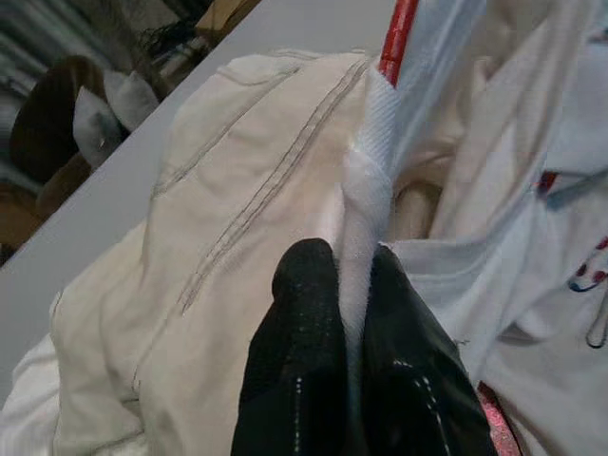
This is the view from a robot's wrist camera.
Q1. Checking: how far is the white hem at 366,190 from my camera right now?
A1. Approximately 7.1 centimetres

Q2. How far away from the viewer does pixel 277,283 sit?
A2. Approximately 7.8 centimetres

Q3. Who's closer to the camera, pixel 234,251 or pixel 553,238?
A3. Pixel 553,238

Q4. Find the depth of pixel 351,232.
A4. Approximately 7.1 centimetres

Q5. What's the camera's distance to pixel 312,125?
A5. Approximately 25.2 centimetres

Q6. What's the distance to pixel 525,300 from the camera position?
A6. Approximately 16.0 centimetres

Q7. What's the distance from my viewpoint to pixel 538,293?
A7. Approximately 15.9 centimetres

